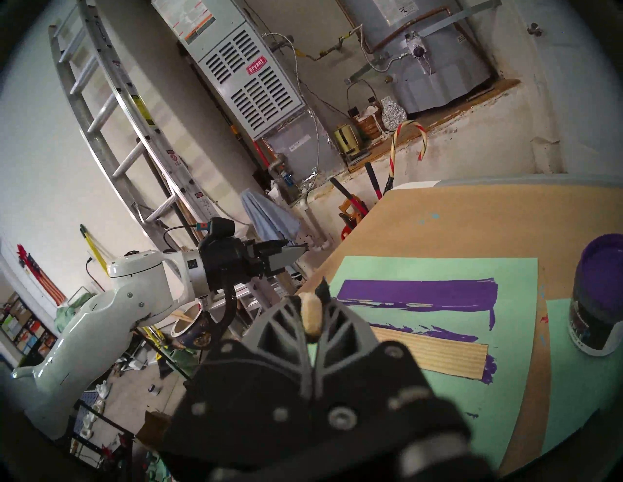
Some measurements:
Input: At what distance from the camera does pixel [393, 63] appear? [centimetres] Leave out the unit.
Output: 126.8
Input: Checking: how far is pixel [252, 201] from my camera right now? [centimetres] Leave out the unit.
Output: 116.5
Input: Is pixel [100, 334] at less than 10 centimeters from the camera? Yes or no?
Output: no
